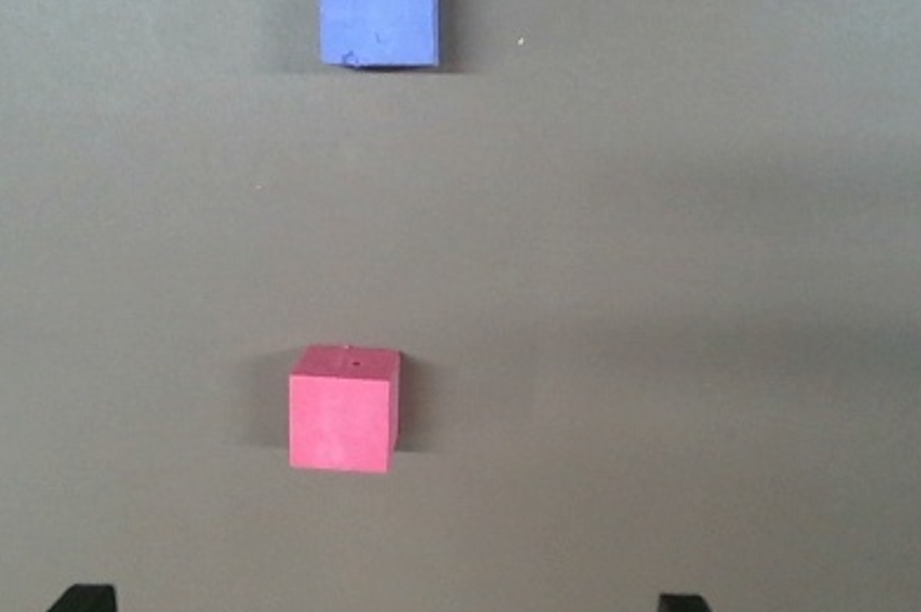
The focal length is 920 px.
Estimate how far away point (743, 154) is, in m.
0.552
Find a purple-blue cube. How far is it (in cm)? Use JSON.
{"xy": [378, 8], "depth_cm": 48.6}
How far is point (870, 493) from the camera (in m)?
0.600
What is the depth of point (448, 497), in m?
0.614
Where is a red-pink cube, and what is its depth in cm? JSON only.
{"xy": [345, 408], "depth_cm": 54.1}
